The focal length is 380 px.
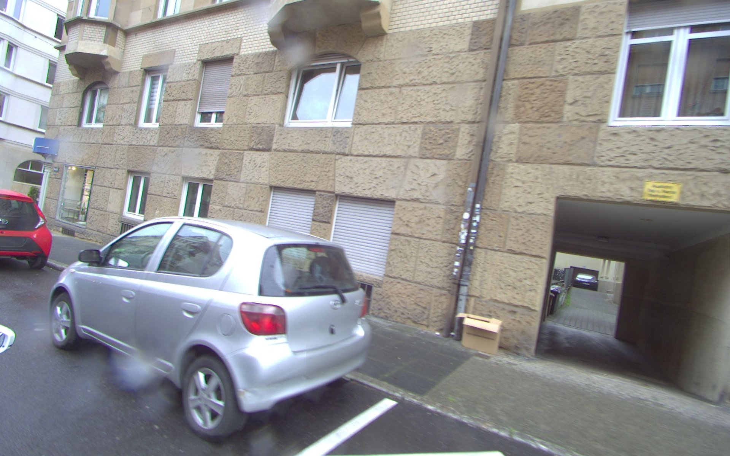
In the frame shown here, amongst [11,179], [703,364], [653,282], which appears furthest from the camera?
[11,179]

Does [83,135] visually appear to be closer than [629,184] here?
No

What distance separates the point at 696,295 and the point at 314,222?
7.12m

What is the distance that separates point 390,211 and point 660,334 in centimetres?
729

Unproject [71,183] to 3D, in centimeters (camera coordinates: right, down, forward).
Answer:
(-1139, -202, 1447)

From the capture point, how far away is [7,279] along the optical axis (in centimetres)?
686

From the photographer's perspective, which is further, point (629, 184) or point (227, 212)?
point (227, 212)

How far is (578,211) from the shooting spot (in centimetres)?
671

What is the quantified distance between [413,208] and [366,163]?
135cm

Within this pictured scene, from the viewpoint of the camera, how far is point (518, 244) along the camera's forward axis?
5.84 meters

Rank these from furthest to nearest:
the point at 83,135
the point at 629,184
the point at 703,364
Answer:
the point at 83,135 → the point at 703,364 → the point at 629,184

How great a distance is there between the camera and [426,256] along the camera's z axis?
659 centimetres

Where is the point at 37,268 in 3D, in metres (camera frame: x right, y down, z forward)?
(-6.58, 0.59, 7.51)

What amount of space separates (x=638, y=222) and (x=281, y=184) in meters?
7.05

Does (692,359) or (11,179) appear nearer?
(692,359)

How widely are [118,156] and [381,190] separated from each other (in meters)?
9.93

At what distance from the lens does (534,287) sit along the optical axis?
5644 mm

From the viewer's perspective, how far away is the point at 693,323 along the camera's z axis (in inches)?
255

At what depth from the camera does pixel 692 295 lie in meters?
6.78

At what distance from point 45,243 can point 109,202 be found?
5453 millimetres

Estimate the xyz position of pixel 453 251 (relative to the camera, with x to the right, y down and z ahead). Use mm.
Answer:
(1465, 221, 6359)

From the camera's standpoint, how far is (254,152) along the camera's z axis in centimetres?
900

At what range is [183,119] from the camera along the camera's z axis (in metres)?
10.6
